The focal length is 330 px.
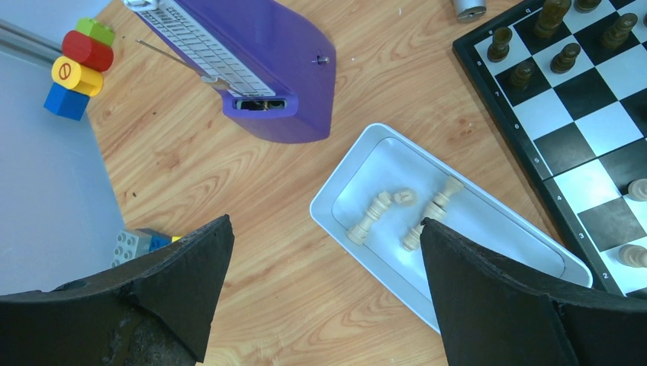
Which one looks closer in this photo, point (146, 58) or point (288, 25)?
point (288, 25)

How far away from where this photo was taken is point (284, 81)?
0.27 meters

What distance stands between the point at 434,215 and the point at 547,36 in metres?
0.17

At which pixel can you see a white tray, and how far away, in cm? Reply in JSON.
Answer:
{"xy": [507, 233], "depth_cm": 27.5}

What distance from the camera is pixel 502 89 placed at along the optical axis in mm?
274

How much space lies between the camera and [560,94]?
0.849 feet

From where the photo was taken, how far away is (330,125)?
1.123 feet

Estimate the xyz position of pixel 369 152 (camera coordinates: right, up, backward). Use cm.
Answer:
(3.9, 3.2, -32.0)

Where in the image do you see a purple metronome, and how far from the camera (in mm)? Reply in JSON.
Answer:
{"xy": [259, 69], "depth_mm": 246}

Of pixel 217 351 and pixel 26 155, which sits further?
pixel 26 155

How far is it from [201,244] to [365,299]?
0.24 meters

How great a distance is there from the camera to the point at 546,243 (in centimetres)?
24.4

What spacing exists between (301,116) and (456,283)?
0.711 feet

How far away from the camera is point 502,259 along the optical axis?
3.86 inches

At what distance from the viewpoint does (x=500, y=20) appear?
27.9 cm

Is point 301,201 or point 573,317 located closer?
point 573,317

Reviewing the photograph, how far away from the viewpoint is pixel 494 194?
284 millimetres

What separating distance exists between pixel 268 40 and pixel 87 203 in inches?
15.19

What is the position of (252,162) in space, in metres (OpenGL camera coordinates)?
(-0.086, 0.027, -0.372)
